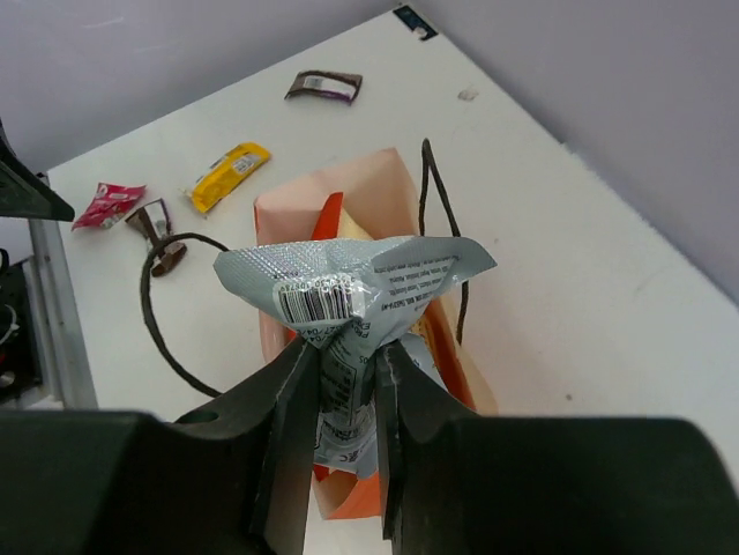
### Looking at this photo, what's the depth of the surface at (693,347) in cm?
49

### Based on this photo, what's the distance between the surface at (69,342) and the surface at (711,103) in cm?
78

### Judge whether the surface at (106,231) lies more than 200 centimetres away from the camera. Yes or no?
no

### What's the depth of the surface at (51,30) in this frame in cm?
65

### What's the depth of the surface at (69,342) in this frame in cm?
59

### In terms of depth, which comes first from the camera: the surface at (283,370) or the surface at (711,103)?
surface at (283,370)

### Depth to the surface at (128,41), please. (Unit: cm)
70

